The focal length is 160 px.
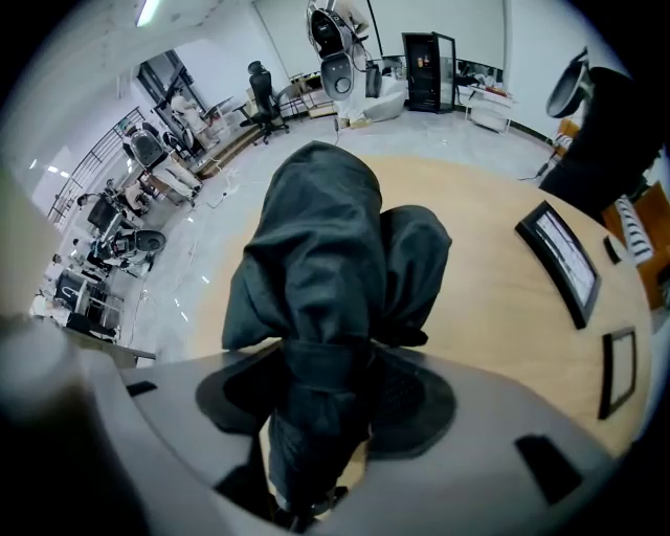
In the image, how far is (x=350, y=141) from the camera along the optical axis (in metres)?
1.23

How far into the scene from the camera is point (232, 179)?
158.6 cm

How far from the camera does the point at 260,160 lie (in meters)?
1.61

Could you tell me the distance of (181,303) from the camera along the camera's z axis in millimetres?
913

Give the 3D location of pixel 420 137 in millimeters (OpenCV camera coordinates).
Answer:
(807, -1123, 1018)

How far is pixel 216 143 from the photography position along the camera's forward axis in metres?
2.50

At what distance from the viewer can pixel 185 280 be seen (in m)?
1.00

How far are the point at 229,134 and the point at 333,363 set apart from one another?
4.22 metres

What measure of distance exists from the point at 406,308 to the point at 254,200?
137.2 cm

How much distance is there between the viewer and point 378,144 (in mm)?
1087

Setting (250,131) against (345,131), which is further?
(250,131)

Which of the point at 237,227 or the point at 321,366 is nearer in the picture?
the point at 321,366

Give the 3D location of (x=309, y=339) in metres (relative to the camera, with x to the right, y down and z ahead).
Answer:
(-0.008, 0.033, 0.067)

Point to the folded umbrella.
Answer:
(319,230)

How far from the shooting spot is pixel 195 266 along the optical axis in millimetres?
1033

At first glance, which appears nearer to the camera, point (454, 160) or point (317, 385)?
point (317, 385)

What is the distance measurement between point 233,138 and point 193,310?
3171mm

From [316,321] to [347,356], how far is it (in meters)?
0.02
